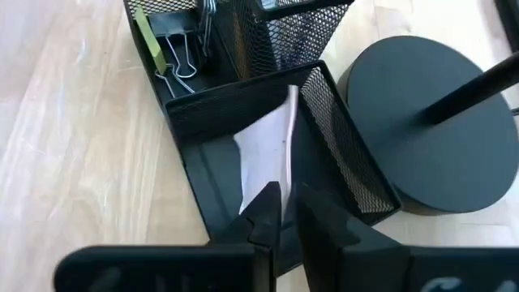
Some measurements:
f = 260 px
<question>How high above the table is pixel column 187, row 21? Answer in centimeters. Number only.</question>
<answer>1.5</answer>
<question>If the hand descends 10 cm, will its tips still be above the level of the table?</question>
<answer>No.</answer>
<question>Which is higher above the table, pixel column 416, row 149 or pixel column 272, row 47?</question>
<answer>pixel column 272, row 47</answer>
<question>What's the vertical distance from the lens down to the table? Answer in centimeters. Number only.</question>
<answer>18.6</answer>
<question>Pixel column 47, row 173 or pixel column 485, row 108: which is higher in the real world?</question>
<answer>pixel column 485, row 108</answer>
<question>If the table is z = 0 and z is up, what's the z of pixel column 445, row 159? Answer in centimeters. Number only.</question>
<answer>2.7</answer>
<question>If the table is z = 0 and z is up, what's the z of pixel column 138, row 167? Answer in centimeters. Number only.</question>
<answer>0.0</answer>
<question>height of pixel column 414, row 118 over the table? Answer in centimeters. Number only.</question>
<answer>2.7</answer>
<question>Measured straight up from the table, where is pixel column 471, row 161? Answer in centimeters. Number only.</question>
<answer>2.7</answer>
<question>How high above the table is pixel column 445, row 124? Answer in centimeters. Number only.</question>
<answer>2.8</answer>
